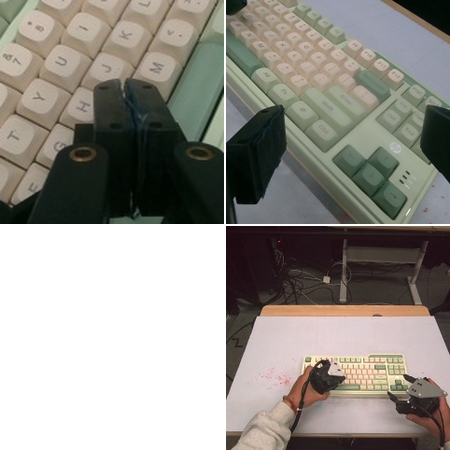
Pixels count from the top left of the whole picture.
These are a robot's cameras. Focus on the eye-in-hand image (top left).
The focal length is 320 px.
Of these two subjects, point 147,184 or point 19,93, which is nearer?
point 147,184

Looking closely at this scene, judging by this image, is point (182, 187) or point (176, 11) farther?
point (176, 11)

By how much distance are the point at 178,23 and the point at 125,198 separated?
86 mm

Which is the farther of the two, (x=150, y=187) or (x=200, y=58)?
(x=200, y=58)

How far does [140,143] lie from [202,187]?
0.073ft

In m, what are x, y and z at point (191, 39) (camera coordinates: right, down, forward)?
(0.034, -0.031, 0.138)

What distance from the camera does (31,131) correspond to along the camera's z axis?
0.126 metres

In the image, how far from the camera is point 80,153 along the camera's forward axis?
0.259 ft

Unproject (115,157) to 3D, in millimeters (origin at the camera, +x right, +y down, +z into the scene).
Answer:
(1, 12, 84)

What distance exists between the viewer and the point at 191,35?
0.451 feet

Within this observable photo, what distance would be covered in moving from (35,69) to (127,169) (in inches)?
2.90

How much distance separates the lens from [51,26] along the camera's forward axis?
0.142 meters

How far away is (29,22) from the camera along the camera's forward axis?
0.142 meters

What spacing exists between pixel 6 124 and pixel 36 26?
4.6 cm

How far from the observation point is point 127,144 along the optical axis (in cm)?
8.3

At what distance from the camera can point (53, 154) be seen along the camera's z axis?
121 mm

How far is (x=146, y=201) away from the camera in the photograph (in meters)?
0.086

